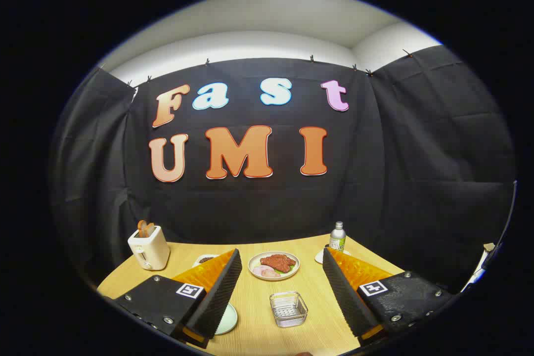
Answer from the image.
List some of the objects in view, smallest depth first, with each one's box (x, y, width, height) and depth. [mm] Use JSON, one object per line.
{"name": "bottle", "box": [329, 222, 17, 30], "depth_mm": 519}
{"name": "plate with food", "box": [248, 251, 52, 30], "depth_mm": 528}
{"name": "orange letter", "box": [152, 84, 38, 44], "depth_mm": 689}
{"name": "orange letter", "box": [149, 134, 39, 48], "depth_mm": 712}
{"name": "blue letter", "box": [192, 83, 36, 27], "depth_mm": 736}
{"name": "blue letter", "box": [260, 78, 32, 27], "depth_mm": 790}
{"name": "orange letter", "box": [205, 126, 67, 53], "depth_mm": 800}
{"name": "pink letter", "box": [321, 80, 28, 31], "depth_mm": 841}
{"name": "orange letter", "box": [299, 127, 28, 49], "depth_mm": 865}

